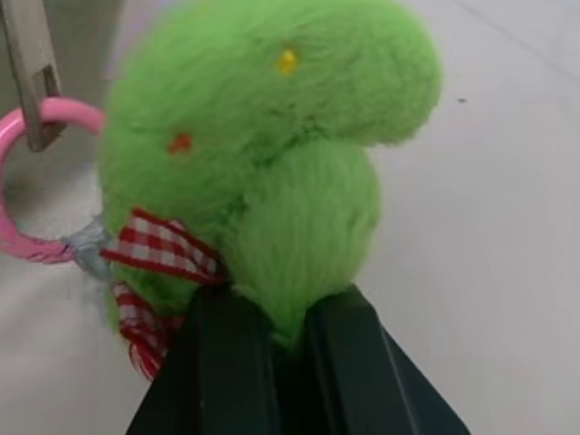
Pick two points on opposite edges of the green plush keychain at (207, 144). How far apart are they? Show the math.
True size: about 3.7 cm
Endpoints: (117, 83), (367, 253)
Size in the image = sqrt((367 - 117)^2 + (253 - 83)^2) = 302 px
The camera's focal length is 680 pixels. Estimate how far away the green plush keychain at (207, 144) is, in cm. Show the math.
Depth = focal length * true size / size in the image = 680 * 3.7 / 302 = 8.3 cm
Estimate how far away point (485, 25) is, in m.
0.278
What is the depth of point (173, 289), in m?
0.090
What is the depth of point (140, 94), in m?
0.080
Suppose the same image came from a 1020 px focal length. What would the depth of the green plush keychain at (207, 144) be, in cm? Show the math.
Depth = focal length * true size / size in the image = 1020 * 3.7 / 302 = 12.5 cm
